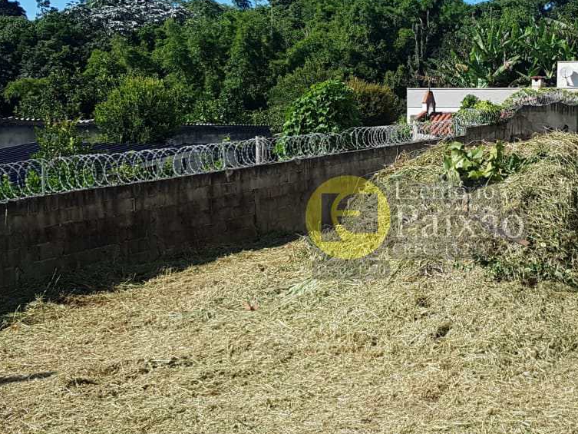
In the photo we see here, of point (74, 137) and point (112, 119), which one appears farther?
point (112, 119)

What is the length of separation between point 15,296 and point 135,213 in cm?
166

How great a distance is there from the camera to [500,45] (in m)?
25.9

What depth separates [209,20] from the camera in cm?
3871

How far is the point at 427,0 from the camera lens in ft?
115

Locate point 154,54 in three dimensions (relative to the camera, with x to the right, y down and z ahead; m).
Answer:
(-5.25, -6.50, 33.27)

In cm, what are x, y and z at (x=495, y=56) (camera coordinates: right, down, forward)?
(688, -538, 2608)

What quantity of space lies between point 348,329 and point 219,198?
4.08 metres

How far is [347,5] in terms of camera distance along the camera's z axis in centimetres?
3807

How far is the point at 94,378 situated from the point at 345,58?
27.6 meters

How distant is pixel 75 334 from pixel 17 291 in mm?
1282

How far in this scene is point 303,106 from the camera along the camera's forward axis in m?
12.4

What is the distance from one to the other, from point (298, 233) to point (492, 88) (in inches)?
526

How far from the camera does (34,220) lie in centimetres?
753

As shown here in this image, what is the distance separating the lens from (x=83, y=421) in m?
4.50

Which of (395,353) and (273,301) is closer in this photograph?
(395,353)

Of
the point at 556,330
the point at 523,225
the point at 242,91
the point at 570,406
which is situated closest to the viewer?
the point at 570,406

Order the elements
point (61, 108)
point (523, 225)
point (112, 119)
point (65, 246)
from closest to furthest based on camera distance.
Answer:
point (523, 225) → point (65, 246) → point (112, 119) → point (61, 108)

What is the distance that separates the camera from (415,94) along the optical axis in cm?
2119

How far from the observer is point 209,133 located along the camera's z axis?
2018 cm

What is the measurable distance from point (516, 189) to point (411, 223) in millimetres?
923

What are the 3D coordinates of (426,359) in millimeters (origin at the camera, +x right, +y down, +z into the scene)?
(883, 921, 5072)

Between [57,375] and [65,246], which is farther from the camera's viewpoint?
[65,246]
